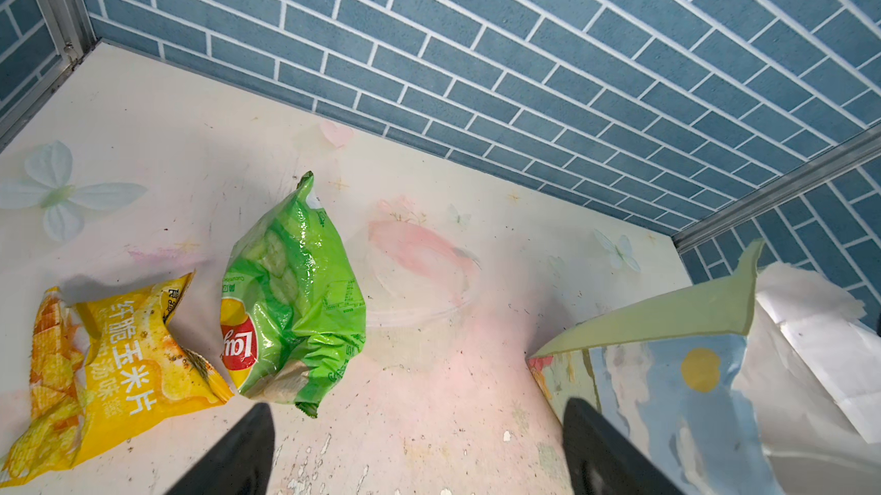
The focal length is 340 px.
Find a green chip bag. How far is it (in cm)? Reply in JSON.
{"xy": [296, 297], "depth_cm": 27.3}
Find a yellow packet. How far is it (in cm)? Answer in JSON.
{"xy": [109, 371], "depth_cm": 25.0}
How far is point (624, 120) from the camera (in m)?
0.575
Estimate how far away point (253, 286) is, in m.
0.284
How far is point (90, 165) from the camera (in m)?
0.362
